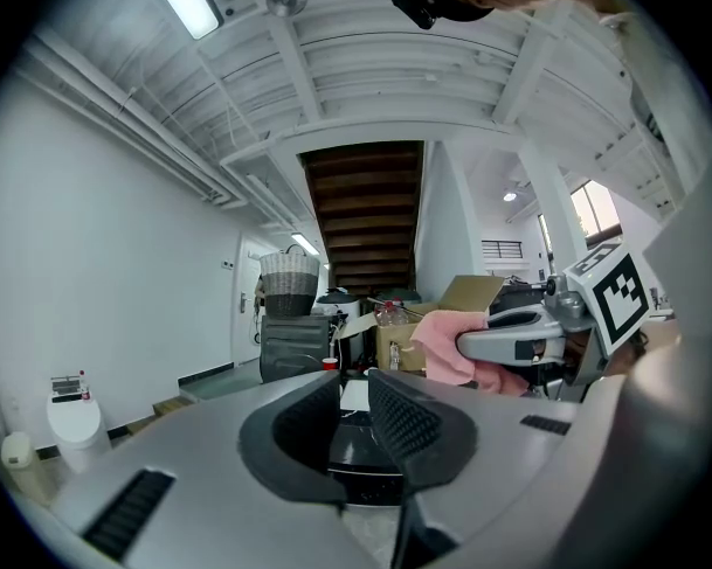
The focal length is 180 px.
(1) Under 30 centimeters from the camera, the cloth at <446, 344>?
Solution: yep
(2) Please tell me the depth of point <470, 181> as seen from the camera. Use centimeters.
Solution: Somewhere near 244.2 centimeters.
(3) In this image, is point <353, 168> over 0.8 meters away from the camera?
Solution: yep
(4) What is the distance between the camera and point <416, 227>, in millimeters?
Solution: Close to 2215 millimeters.
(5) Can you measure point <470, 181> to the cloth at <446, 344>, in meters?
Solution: I'd say 3.434 meters.
